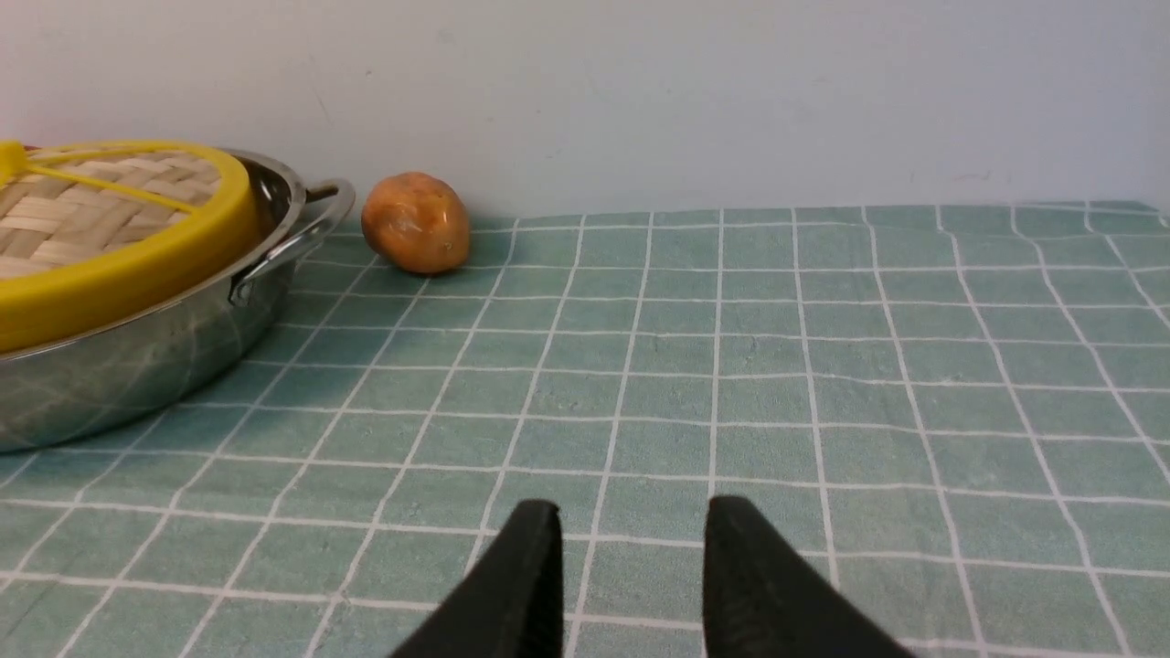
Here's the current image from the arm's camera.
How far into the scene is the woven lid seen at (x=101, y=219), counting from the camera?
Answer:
Somewhere near 40.1 cm.
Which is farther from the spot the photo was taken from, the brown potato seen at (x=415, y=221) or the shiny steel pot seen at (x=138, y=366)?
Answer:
It's the brown potato.
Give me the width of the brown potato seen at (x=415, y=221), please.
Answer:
Approximately 6.6 cm.
